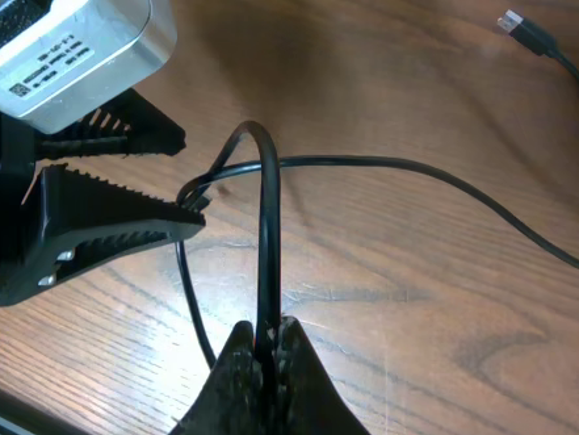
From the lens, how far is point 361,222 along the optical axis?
1.068ft

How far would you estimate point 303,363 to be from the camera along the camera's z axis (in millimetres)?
80

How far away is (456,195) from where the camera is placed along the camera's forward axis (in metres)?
0.318

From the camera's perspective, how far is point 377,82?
1.078 feet

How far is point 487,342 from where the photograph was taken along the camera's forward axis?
1.021 feet

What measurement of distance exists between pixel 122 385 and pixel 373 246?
0.763ft

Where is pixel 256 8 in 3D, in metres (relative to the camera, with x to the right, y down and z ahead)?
(-0.027, -0.171, 0.343)

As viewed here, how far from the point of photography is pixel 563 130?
1.021ft

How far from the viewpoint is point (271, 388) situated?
0.235ft

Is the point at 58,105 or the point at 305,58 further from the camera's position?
the point at 305,58

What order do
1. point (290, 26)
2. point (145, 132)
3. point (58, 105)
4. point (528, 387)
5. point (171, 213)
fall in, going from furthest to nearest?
1. point (290, 26)
2. point (528, 387)
3. point (145, 132)
4. point (171, 213)
5. point (58, 105)

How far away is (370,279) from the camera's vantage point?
323 millimetres

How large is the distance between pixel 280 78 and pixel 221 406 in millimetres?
309

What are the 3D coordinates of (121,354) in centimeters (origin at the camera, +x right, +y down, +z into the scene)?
(-14.0, 11.3, 34.5)

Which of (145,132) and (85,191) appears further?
(145,132)

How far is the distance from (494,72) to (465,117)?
0.038 m

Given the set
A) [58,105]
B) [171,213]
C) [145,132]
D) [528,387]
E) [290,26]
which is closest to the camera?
[58,105]

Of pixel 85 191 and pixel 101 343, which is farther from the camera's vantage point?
pixel 101 343

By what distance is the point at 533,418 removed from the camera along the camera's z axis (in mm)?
306

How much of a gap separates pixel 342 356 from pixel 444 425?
0.275 ft

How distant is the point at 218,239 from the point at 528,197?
0.229m

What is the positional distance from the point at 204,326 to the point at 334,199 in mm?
144

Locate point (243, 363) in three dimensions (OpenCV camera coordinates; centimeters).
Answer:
(-0.9, 2.7, 7.8)
